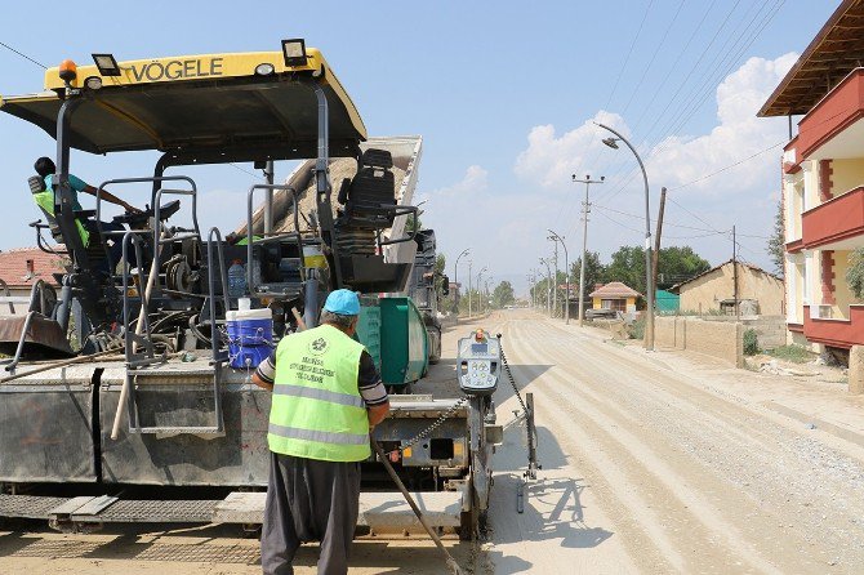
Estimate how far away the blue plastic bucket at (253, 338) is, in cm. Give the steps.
Edge pixels: (250, 309), (250, 368)
Real size ~ 36.7 cm
Apparent size = 368 - 309 = 59 px
Focal length ~ 740 px
Distance from the camera = focal length * real size / apparent size = 740 * 36.7 / 59 = 460.3 cm
